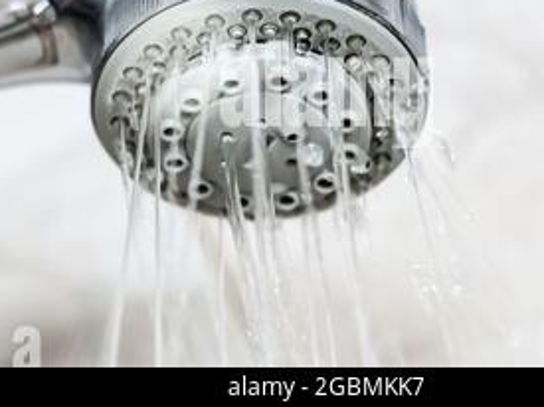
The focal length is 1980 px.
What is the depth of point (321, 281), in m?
0.539
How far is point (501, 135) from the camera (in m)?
0.644
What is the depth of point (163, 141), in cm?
45.2
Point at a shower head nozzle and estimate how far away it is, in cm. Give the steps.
Position in the image: (262, 64)
Endpoints: (95, 107), (420, 28)
Size in the image = sqrt((420 - 95)**2 + (107 - 28)**2) = 334 px
Physical size ~ 7.5 cm
Depth = focal length * physical size / size in the image = 1980 * 7.5 / 334 = 44.5 cm
